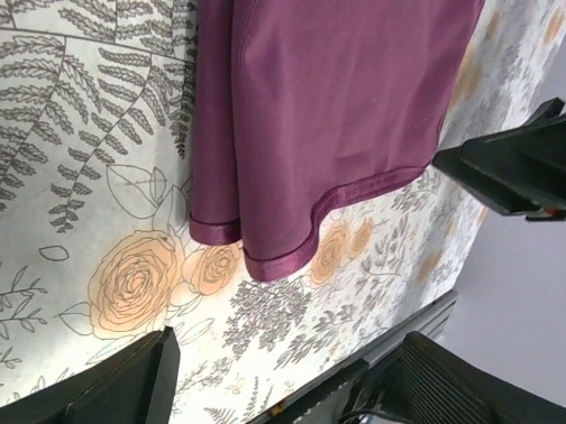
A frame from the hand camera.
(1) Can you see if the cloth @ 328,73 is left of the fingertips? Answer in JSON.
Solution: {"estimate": false}
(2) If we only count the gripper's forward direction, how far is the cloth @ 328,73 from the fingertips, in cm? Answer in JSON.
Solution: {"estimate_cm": 10.7}
